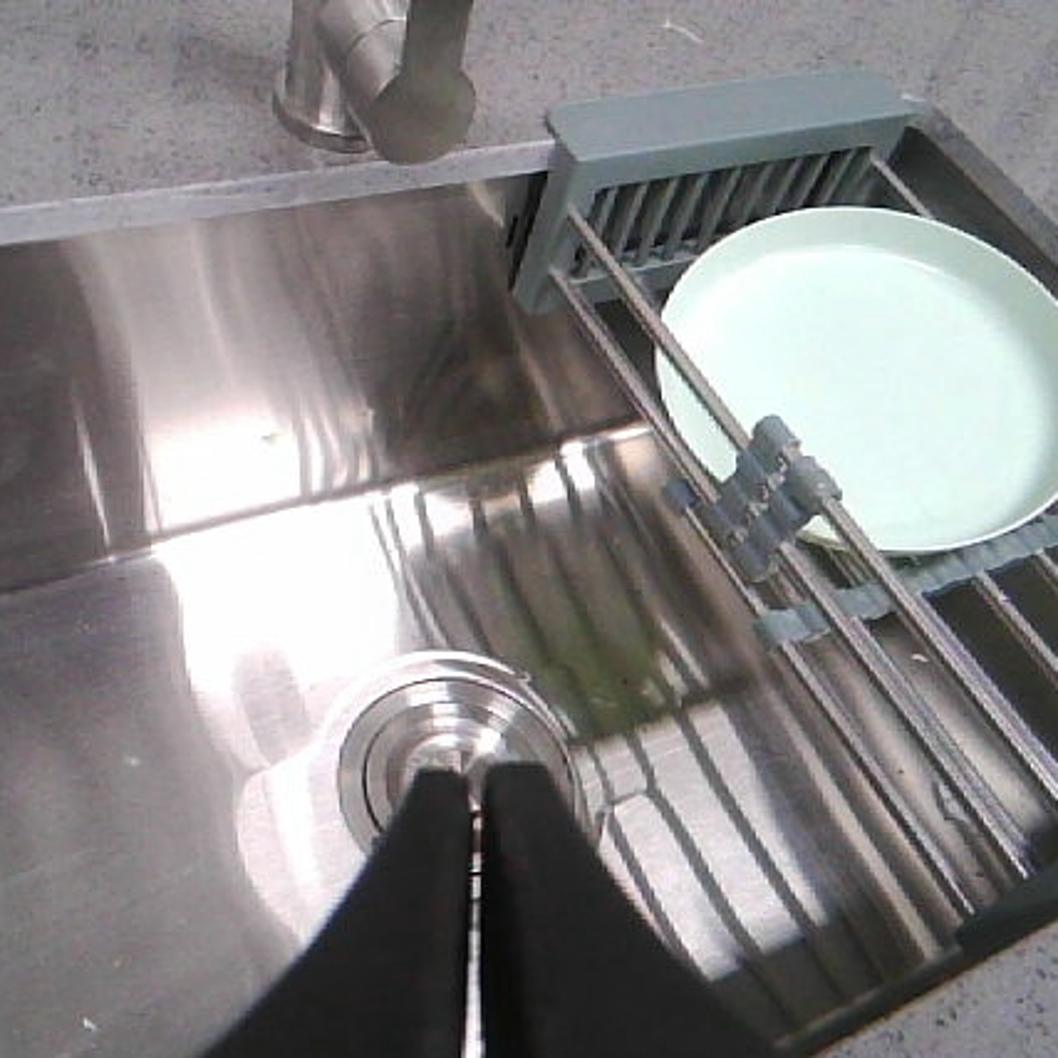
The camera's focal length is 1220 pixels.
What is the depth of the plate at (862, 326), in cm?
54.4
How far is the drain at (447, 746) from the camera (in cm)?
59.4
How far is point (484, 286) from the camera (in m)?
0.571
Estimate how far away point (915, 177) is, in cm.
61.5
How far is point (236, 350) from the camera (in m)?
0.533
